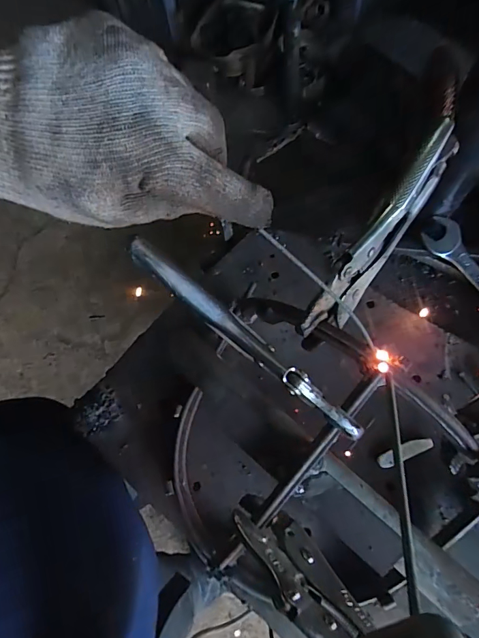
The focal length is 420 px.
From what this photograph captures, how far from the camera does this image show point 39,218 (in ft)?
4.496

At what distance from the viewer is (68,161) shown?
180mm

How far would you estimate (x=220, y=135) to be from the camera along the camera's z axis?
0.685 feet

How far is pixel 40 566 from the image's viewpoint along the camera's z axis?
235mm

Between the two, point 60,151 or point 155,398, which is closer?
point 60,151

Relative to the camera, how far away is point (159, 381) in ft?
1.280

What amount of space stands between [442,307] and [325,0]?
5.149 ft

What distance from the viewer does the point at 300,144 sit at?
561 millimetres

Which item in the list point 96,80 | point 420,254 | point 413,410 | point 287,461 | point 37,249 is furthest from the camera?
point 37,249

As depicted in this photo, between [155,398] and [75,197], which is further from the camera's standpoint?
[155,398]

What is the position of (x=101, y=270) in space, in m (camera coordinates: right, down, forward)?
(-0.432, -0.152, 1.320)

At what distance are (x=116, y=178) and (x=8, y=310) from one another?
1.328 metres

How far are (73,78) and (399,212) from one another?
208 mm

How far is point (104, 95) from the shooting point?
172mm

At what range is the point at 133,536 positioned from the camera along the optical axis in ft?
1.069

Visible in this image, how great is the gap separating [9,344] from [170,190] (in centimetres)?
130.1

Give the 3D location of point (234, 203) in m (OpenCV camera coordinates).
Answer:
(-0.003, -0.061, 0.221)

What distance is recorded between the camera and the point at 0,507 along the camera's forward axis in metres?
0.239

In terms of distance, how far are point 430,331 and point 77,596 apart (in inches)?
13.48

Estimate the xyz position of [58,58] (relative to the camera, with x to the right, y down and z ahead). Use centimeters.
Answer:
(-7.7, -11.1, 17.9)

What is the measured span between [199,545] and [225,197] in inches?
10.28

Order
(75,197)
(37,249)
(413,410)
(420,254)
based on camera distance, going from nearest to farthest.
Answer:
(75,197) → (413,410) → (420,254) → (37,249)

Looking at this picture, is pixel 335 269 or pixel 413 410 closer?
pixel 335 269
